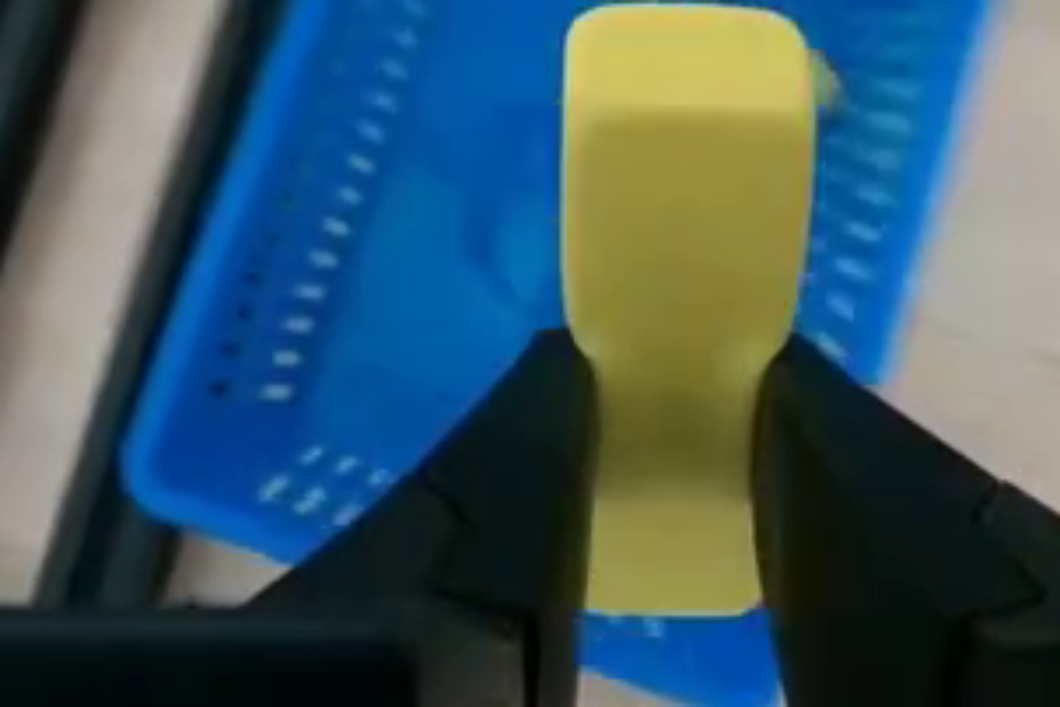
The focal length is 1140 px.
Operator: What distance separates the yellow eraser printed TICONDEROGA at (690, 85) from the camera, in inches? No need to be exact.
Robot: 3 inches
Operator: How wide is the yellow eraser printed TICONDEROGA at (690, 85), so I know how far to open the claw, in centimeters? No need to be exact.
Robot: 2 centimeters
